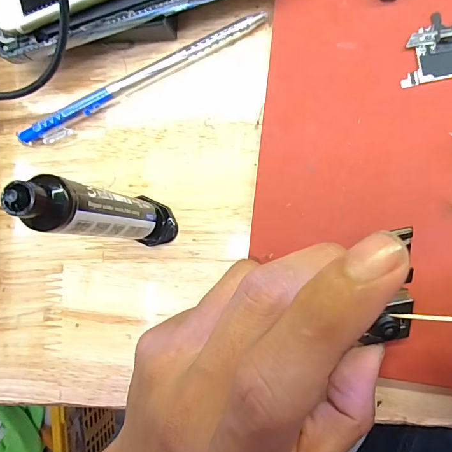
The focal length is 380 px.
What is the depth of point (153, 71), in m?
0.191
